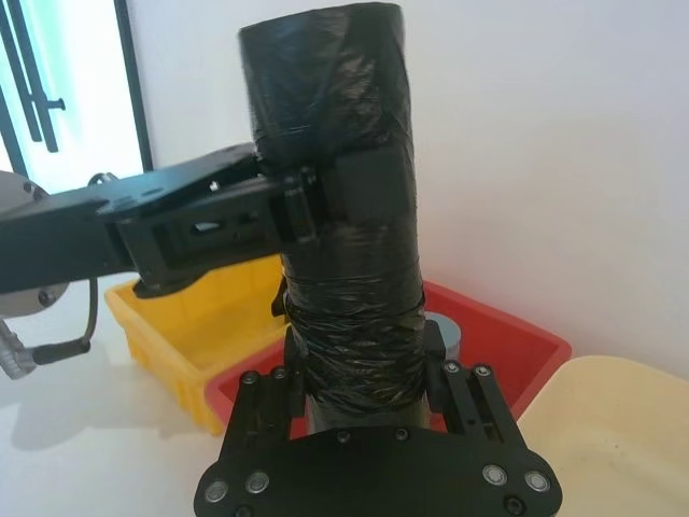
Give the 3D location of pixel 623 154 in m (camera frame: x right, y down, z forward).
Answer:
(0.209, -0.078, 0.315)

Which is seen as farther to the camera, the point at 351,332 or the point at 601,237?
the point at 601,237

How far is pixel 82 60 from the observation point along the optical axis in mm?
1005

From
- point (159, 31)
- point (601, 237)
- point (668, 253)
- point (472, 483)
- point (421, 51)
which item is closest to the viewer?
point (472, 483)

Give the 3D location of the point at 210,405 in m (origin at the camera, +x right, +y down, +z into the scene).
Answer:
(-0.092, 0.100, 0.286)

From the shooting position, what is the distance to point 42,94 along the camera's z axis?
1261 mm

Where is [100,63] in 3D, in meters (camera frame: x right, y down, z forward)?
(-0.551, -0.437, 0.938)

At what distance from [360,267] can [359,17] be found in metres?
0.070

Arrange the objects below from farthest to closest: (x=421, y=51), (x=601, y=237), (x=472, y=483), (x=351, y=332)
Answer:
1. (x=421, y=51)
2. (x=601, y=237)
3. (x=351, y=332)
4. (x=472, y=483)

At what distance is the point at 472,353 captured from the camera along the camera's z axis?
403 mm

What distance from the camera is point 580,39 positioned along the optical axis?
31.0cm

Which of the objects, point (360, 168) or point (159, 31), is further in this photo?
point (159, 31)

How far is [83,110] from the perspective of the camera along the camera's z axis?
3.642ft

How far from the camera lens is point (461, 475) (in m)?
0.104

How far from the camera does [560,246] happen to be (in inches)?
14.67

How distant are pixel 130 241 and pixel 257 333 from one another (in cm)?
36.4

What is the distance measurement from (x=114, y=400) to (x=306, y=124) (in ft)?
1.174

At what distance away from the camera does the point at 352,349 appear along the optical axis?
0.479ft

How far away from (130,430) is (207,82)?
0.517m

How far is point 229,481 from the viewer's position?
0.105m

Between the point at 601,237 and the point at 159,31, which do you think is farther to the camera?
the point at 159,31

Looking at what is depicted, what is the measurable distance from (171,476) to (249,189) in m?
0.282

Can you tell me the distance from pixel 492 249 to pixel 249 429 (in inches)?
13.50
